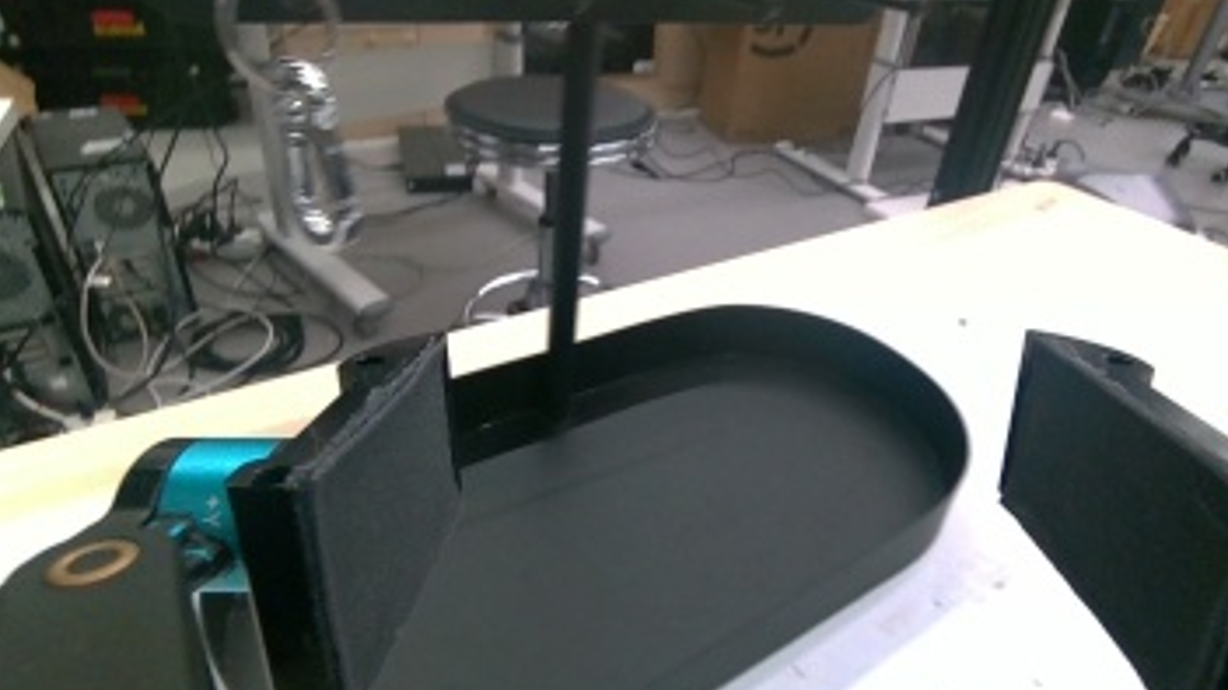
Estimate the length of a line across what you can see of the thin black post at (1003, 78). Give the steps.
True size ≈ 10.6 cm
Endpoints: (972, 68), (1028, 87)
Size in pixels = sqrt((1028 - 972)^2 + (87 - 68)^2) = 59 px
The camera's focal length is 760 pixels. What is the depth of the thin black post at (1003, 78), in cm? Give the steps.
Distance from the camera = focal length * true size / size in pixels = 760 * 10.6 / 59 = 136.5 cm
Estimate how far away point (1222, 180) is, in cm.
290.2
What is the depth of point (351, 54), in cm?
156.6
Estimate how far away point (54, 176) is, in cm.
119.0
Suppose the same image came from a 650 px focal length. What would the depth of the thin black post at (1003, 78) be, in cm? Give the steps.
Distance from the camera = focal length * true size / size in pixels = 650 * 10.6 / 59 = 116.8 cm
